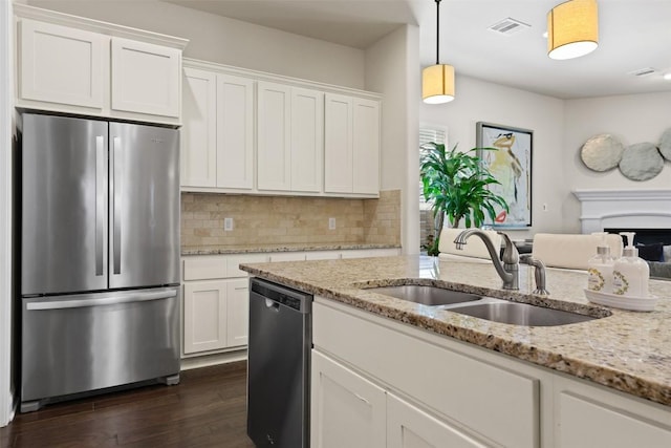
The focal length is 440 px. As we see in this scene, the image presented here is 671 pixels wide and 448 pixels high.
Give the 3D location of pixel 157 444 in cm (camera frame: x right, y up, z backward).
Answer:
(-90, -111, -222)

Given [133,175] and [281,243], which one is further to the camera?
[281,243]

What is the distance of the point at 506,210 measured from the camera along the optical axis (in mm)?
5934

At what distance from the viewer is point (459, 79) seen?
5.59 meters

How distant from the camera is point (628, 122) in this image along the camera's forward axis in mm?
6340

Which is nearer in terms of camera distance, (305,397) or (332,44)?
(305,397)

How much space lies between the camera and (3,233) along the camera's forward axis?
2.42m

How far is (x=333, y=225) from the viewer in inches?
182

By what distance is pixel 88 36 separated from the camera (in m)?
2.88

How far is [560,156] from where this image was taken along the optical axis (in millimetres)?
6715

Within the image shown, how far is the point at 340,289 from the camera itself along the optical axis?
149 cm

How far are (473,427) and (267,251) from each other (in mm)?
2838

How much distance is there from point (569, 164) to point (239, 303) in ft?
18.4

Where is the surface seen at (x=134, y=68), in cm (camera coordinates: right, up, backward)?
(-138, 106, -301)

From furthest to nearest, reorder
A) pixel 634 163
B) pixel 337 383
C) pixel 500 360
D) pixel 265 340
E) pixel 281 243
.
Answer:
1. pixel 634 163
2. pixel 281 243
3. pixel 265 340
4. pixel 337 383
5. pixel 500 360

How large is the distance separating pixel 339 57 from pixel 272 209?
1.80 m

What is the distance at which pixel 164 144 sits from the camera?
301 cm

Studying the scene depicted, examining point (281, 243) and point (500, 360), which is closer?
point (500, 360)

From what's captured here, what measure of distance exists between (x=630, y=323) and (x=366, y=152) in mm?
3600

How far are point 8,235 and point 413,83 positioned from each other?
345 centimetres

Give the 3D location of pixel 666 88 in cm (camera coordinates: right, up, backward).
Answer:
(456, 187, -606)

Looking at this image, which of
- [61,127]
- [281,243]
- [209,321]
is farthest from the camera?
[281,243]

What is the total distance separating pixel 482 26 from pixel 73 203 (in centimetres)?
380
